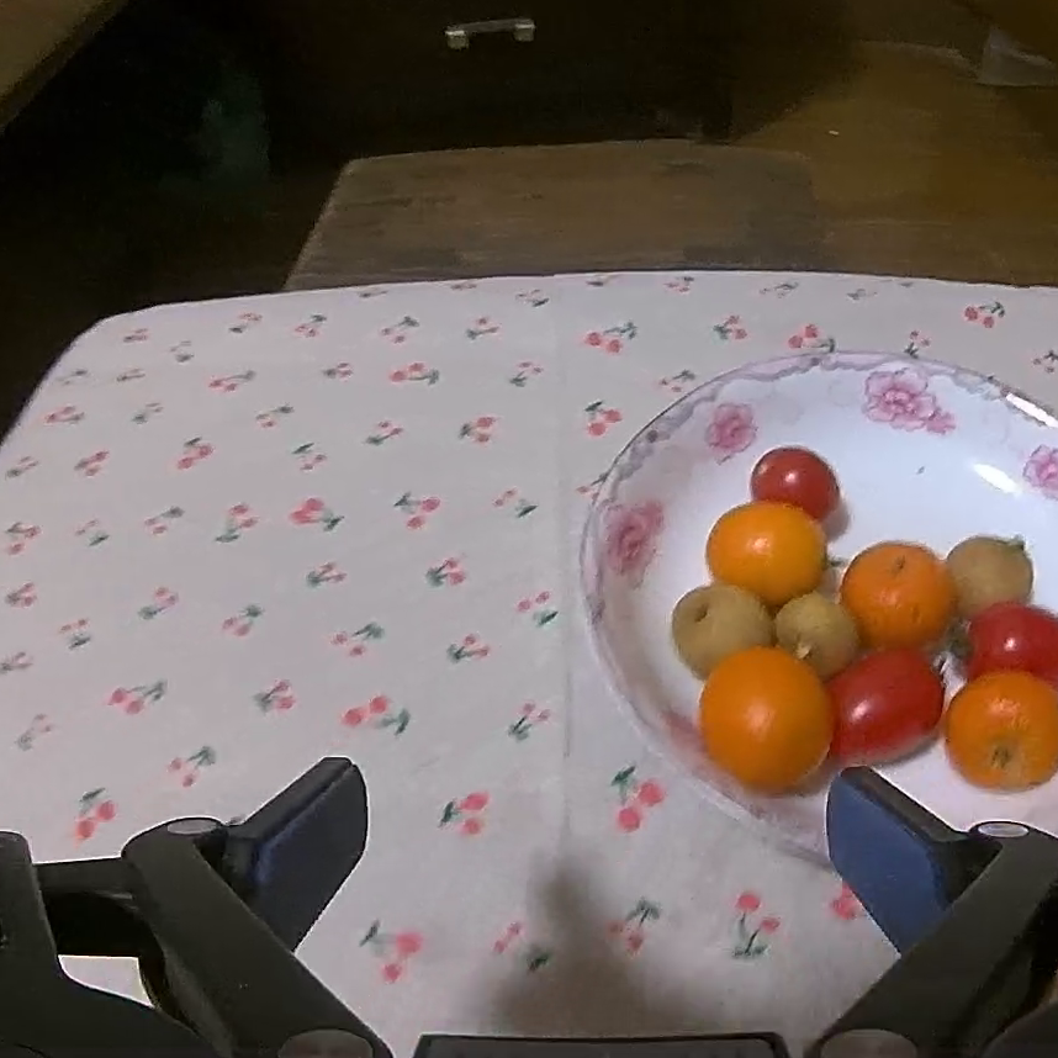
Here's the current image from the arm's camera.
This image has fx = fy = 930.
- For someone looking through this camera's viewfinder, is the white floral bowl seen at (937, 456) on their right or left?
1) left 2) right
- 2
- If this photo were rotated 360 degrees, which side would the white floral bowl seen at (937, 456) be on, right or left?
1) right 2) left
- 1
